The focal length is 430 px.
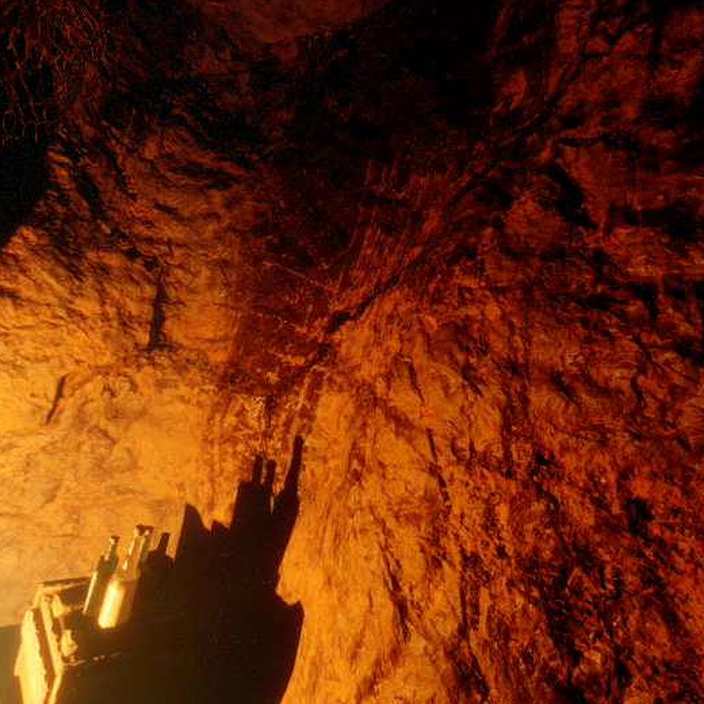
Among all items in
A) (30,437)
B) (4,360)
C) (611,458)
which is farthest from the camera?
(30,437)

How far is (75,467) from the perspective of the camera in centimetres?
308

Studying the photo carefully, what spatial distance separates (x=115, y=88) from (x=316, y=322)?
197 cm

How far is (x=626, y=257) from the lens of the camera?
119 cm

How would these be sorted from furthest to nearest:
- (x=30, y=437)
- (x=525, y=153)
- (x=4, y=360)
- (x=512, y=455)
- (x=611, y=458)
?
1. (x=30, y=437)
2. (x=4, y=360)
3. (x=525, y=153)
4. (x=512, y=455)
5. (x=611, y=458)

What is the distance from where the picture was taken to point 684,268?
1.06 m

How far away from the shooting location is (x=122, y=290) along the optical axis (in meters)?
2.90

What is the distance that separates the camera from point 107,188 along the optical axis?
115 inches

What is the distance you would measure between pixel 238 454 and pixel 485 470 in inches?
70.8

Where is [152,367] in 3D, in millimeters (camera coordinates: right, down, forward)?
(-1353, 117, 3071)

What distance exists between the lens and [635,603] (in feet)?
3.54

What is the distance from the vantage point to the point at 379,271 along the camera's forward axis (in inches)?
87.7

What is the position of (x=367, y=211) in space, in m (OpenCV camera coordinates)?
(0.10, -0.78, 2.48)

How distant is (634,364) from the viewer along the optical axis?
114 centimetres

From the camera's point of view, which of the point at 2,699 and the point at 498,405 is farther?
the point at 2,699

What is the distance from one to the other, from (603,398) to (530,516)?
417 millimetres

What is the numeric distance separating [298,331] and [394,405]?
1.13 m

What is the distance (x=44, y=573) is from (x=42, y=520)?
1.20ft

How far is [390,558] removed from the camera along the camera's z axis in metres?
1.49

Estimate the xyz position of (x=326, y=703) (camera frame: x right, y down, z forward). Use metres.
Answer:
(-0.09, 1.32, 1.56)

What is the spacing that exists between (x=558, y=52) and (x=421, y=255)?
2.81ft

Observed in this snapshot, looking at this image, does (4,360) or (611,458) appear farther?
(4,360)

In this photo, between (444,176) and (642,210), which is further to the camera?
(444,176)
